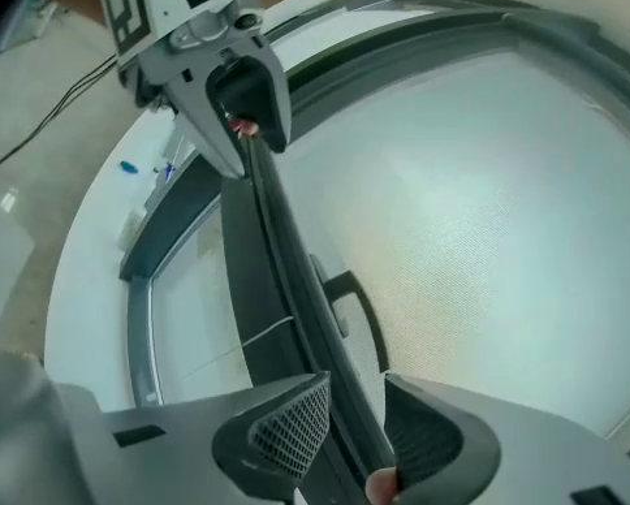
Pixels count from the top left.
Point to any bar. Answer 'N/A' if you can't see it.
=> x=289, y=270
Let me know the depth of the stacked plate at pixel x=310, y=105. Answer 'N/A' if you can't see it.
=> N/A
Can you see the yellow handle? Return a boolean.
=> False
